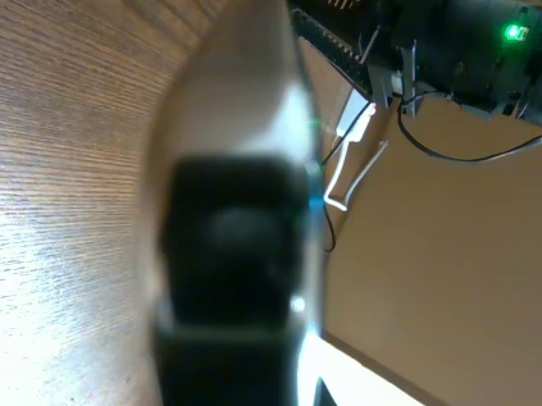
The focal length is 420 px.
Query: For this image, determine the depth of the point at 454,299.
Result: 0.842 meters.
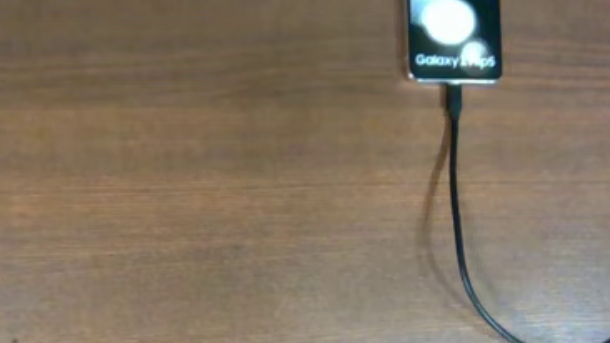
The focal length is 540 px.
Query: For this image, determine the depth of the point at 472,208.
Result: 0.407 meters.
